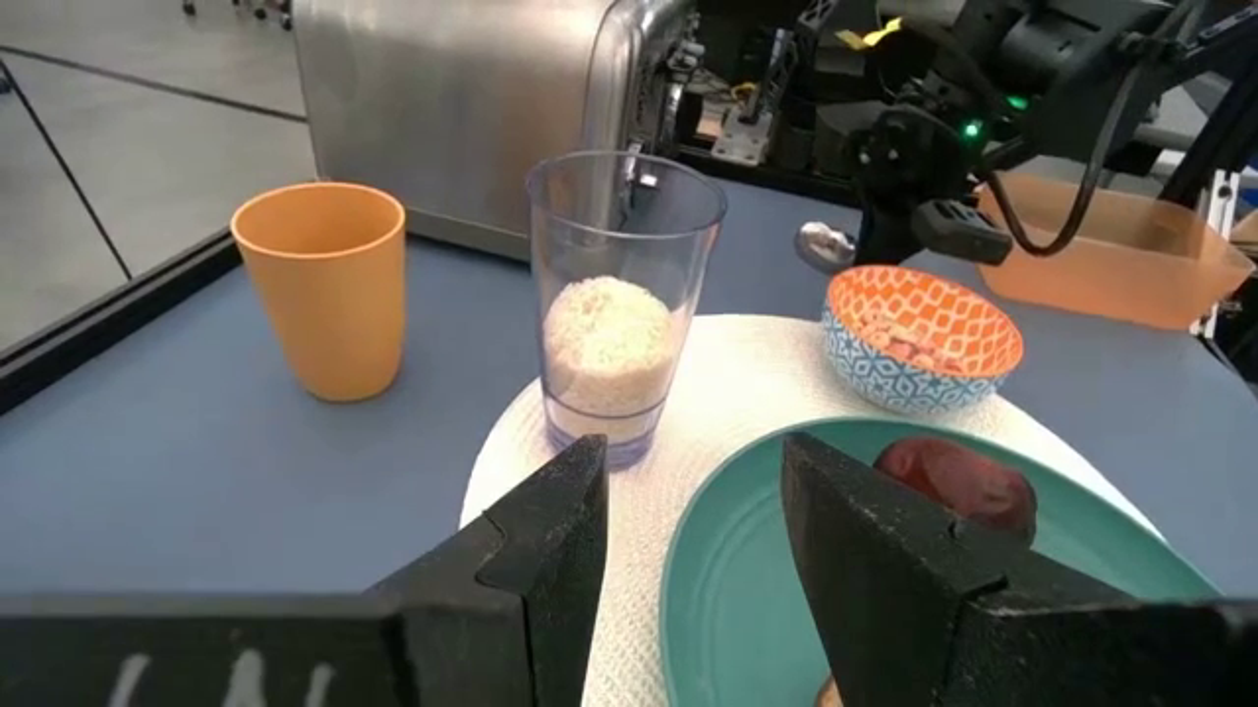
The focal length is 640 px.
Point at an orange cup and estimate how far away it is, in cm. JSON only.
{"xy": [321, 232], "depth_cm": 34.9}
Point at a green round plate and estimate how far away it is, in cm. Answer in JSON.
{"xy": [740, 645], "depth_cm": 26.2}
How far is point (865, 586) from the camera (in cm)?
7.5
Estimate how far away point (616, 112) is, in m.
0.400
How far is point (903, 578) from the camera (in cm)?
6.7
